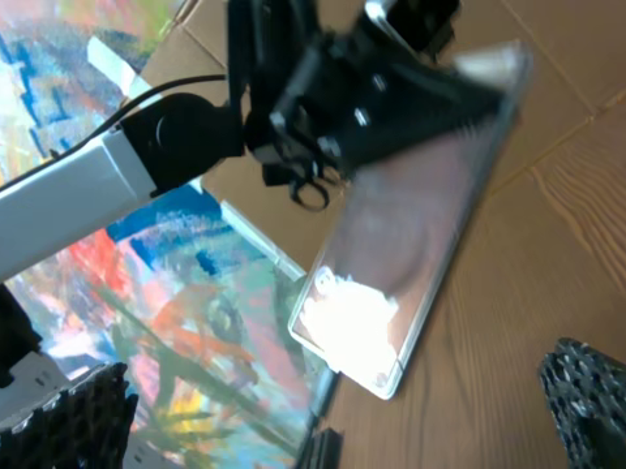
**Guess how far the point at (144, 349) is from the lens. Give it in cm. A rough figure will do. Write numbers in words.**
one hundred sixteen centimetres

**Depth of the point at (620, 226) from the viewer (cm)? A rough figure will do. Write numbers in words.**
forty-six centimetres

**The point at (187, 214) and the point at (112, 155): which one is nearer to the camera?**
the point at (112, 155)

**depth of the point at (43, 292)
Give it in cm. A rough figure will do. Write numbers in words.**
one hundred thirteen centimetres

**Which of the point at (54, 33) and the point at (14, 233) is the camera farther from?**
the point at (54, 33)

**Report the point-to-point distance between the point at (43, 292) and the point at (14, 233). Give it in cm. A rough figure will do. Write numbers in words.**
one hundred centimetres

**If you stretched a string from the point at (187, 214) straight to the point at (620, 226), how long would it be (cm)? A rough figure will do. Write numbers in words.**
seventy-eight centimetres

